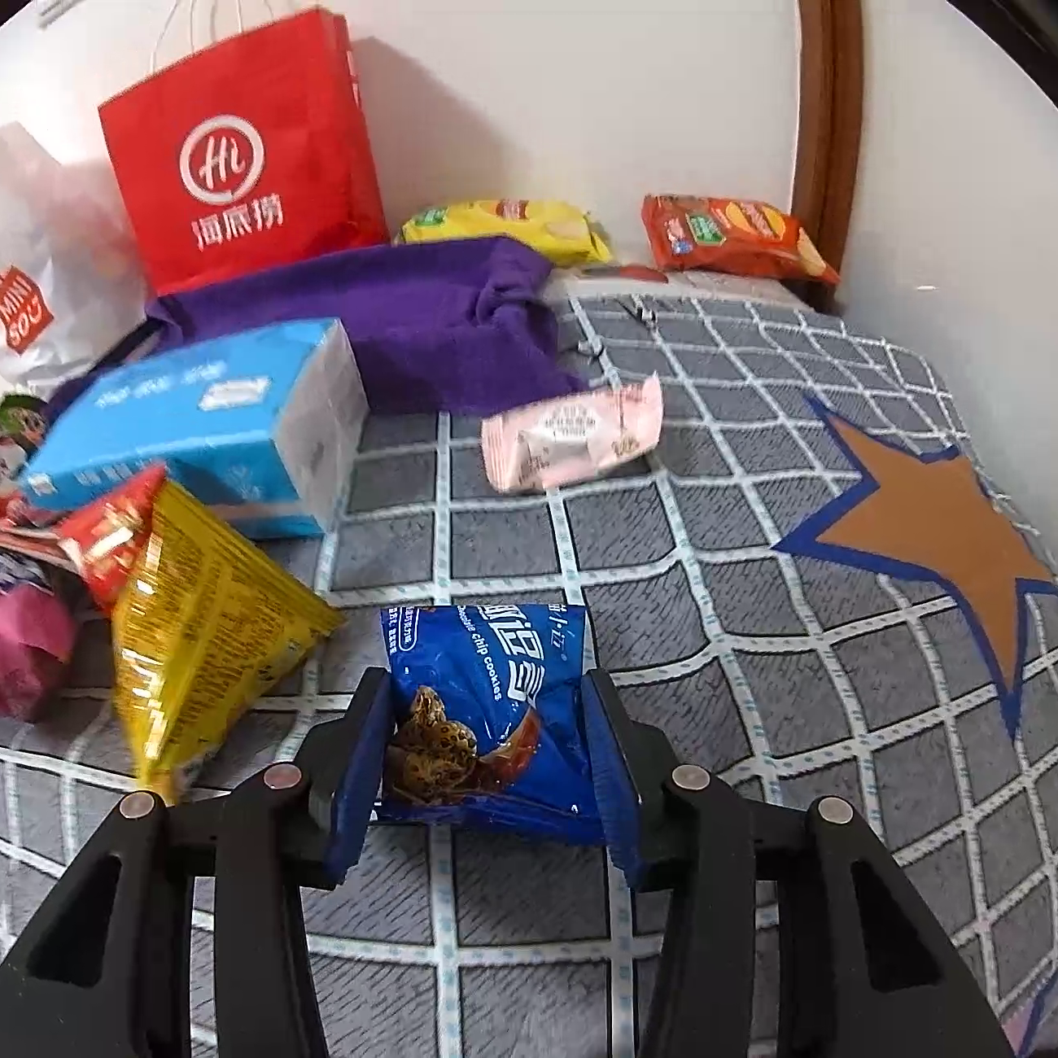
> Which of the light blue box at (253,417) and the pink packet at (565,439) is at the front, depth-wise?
the light blue box
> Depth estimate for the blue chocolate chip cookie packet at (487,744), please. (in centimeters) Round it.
The blue chocolate chip cookie packet at (487,744) sits about 10 cm away.
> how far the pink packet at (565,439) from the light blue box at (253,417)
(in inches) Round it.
I'd say 4 in.
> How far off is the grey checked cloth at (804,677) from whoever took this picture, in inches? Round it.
About 5 in from the camera.
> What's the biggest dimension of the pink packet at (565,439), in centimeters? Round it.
I'd put the pink packet at (565,439) at 7 cm.
